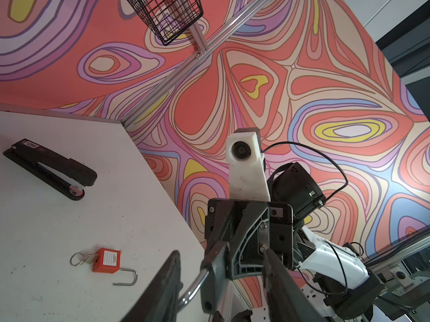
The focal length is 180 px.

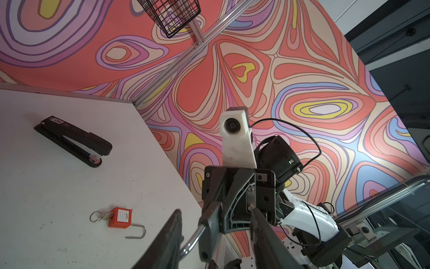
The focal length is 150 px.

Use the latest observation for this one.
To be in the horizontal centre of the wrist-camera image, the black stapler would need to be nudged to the right.
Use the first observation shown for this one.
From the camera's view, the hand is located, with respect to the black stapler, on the right.
